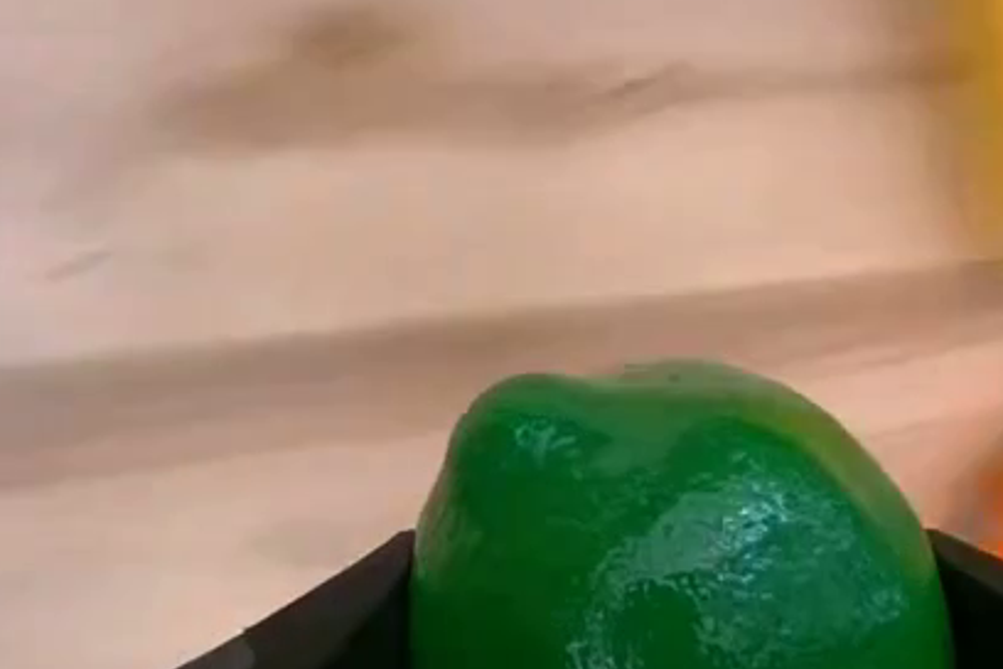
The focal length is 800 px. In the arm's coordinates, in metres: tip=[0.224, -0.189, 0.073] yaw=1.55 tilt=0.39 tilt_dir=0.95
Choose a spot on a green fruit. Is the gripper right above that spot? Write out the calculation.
Green fruit: at (679, 640)
Spot straight below the gripper: (665, 569)
Error right in the image ≈ -0.012 m
Error up in the image ≈ 0.020 m, after correcting for the viewing angle (in raw pixels, the point is below the landing spot)
Image right, in the arm's axes = (cos(yaw), sin(yaw)) = (cos(1.55), sin(1.55)) = (0.021, 1.000)
Image up, in the arm's axes = (-sin(yaw), cos(yaw)) = (-1.000, 0.021)
Move = error right * image right + error up * image up = -0.012 * (0.021, 1.000) + 0.020 * (-1.000, 0.021) = (-0.020, -0.012) m
New position = tip + move = (0.224, -0.189) + (-0.020, -0.012) = (0.204, -0.201) m
Distance to move = sqrt((-0.020)^2 + (-0.012)^2) = 0.023 m
Lined up (within 0.02 m)? 0.023 >= 0.02, so no
